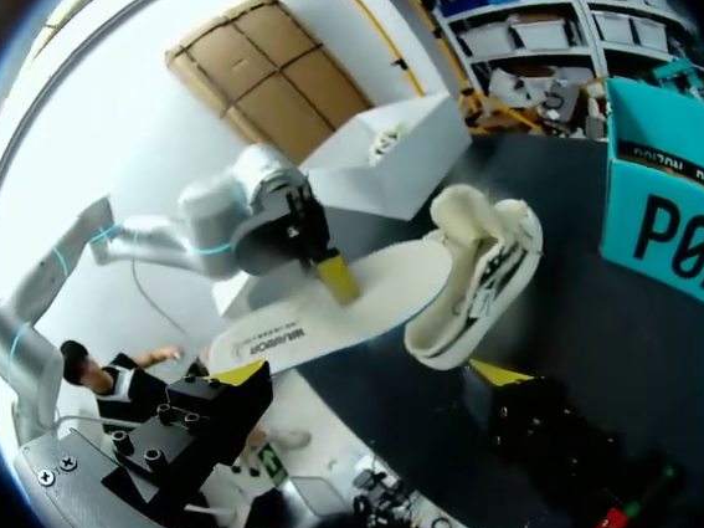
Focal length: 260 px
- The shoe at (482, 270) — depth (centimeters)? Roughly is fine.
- about 23 cm
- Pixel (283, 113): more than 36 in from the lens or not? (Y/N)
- Y
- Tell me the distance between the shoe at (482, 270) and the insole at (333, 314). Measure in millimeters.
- about 146 mm
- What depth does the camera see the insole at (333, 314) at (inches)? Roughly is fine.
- about 9 in
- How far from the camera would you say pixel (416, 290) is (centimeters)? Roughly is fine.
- about 22 cm
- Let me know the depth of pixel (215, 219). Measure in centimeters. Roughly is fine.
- about 33 cm
